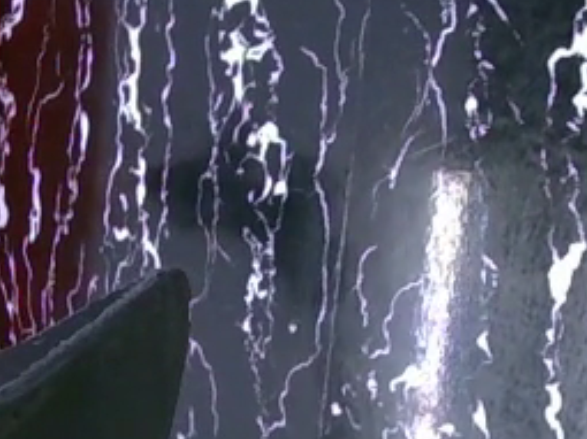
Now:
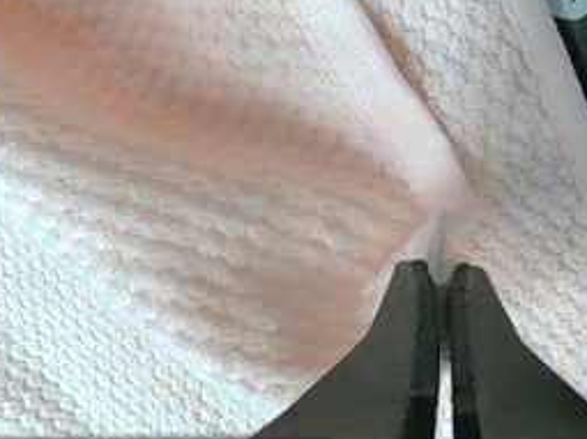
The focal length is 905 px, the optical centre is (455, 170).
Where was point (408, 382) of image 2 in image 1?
on the gripper
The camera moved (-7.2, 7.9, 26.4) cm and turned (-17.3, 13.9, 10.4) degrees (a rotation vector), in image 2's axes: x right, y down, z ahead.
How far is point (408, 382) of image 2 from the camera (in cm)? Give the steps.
Same point in image 1: it moves with the camera, so can't triangulate
Estimated depth ≈ 9.5 cm
